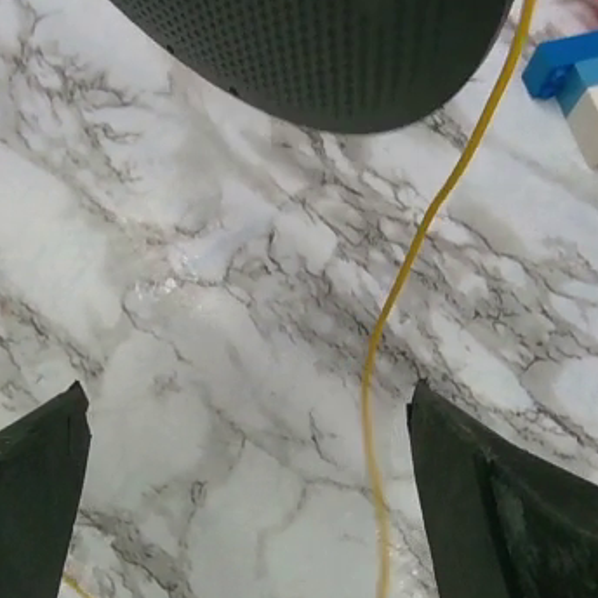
State whether the black perforated plastic spool appears left or right of the gripper.
Right for the black perforated plastic spool.

State whether the blue block seen at 555,58 appears left or right of the gripper.
Right for the blue block seen at 555,58.

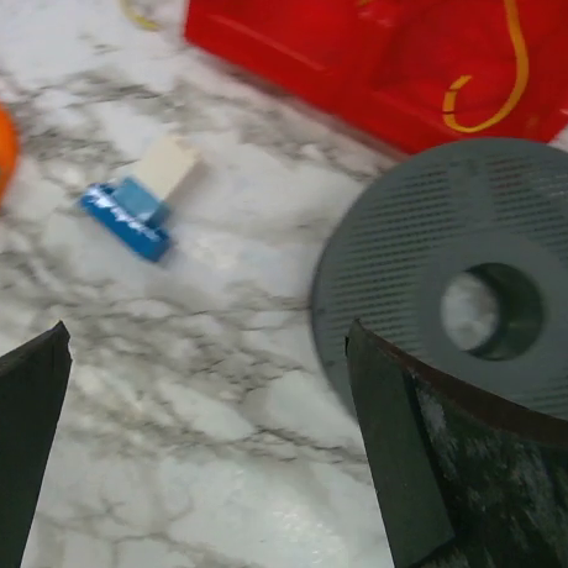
State whether the black perforated spool appears left or right of the gripper.
Right for the black perforated spool.

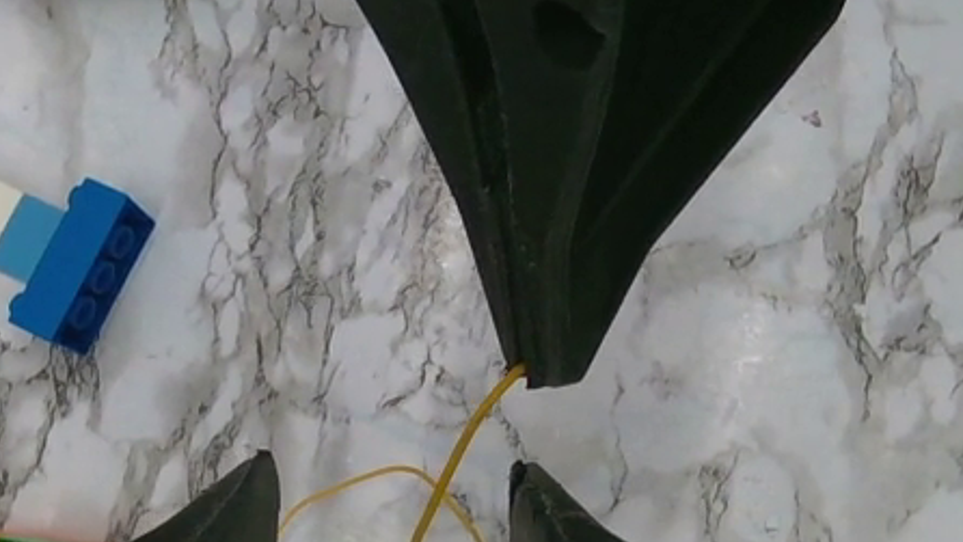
State whether the marble appears left or right of the gripper.
Right for the marble.

